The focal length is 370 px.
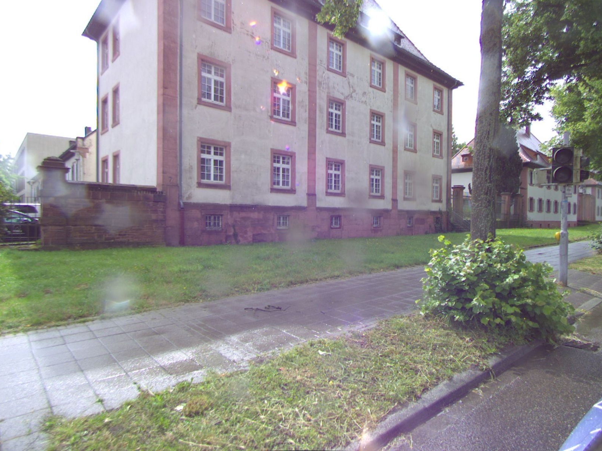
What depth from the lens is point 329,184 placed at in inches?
927

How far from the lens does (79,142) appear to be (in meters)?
25.2

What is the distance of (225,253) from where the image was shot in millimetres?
10821

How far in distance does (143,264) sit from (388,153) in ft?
61.7

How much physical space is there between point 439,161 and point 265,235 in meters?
17.0

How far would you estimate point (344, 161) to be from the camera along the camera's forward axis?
69.6 feet

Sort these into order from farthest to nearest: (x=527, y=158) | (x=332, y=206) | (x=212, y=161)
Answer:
(x=527, y=158)
(x=332, y=206)
(x=212, y=161)

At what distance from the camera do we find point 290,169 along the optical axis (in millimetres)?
18845

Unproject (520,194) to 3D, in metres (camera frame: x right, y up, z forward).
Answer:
(23.59, 3.19, 39.71)

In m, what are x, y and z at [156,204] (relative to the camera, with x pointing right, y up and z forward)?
(-5.44, 0.77, 14.13)

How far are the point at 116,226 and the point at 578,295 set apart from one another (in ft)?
44.0

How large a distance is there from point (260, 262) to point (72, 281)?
3.98 metres

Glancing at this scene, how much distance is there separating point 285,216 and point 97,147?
40.3ft

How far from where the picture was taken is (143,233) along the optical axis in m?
13.8

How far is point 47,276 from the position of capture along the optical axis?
7.10 meters

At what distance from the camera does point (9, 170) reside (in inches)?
1219

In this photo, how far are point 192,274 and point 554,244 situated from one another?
58.5 ft

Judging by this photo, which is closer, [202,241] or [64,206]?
[64,206]

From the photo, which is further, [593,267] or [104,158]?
[104,158]

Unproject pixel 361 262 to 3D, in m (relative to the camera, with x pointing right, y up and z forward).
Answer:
(1.58, -0.94, 9.72)

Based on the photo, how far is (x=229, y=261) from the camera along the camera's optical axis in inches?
359

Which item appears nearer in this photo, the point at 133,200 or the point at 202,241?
the point at 133,200

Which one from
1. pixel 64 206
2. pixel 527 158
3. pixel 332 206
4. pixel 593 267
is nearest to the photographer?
pixel 593 267
